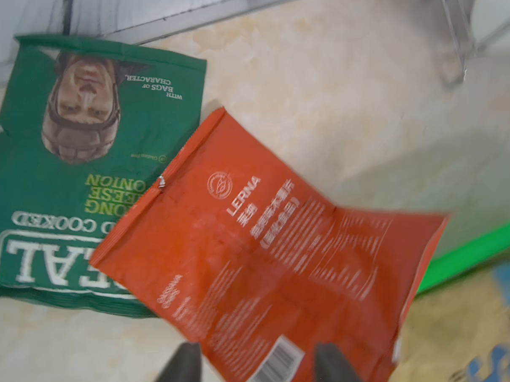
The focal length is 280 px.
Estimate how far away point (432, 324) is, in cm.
23.6
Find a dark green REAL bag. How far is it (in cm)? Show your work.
Location: (100, 116)
Endpoints: (50, 304), (113, 42)
Size in pixels = √((113 − 50)² + (304 − 42)²) = 269 px
Actual size ≈ 25.0 cm
Depth = focal length × actual size / size in pixels = 280 × 25.0 / 269 = 26.0 cm
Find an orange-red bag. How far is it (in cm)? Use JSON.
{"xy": [221, 218], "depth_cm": 28.9}
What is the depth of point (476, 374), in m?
0.22
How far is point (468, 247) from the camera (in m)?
0.23
